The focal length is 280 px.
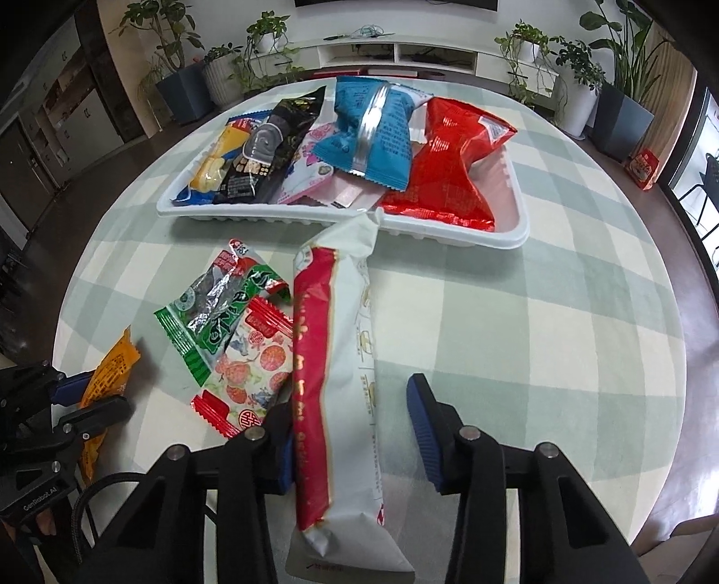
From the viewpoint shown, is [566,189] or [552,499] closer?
[552,499]

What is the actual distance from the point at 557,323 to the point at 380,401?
115mm

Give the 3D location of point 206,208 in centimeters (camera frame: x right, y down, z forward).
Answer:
(-10.5, -7.0, 15.6)

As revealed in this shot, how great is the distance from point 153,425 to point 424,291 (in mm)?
179

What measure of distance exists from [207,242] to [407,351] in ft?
0.529

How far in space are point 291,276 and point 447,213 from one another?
0.350ft

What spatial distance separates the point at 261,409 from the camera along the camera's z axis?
0.115m

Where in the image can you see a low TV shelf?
(405, 50)

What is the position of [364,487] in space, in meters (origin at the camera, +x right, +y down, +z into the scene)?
(0.001, 0.054, 0.072)

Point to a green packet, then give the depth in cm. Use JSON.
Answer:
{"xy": [216, 315], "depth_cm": 13.7}

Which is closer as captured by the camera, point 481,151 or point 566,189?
point 481,151

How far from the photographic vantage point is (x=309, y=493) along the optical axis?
0.067m

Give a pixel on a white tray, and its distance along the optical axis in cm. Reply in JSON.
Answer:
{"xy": [517, 211], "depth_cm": 13.8}

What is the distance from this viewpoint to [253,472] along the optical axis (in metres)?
0.060

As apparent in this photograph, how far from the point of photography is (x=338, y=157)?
0.164 metres

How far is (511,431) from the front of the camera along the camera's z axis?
112 mm

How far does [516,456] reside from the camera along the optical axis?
71mm

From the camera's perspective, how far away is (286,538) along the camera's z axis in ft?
0.307

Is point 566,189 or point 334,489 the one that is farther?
point 566,189

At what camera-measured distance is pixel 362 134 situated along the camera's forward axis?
147 mm
